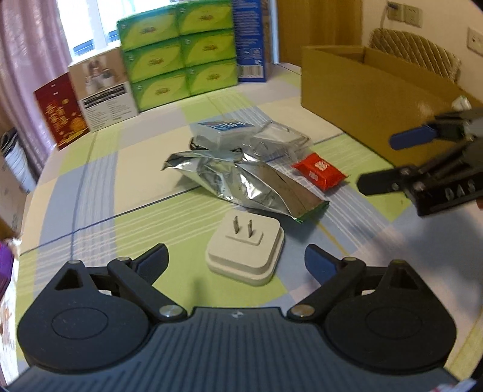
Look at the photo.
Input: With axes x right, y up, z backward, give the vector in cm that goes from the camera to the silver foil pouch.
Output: (0.5, 1.2, -21.7)
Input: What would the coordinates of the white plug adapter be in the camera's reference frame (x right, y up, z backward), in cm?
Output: (0.5, -5.0, -18.1)
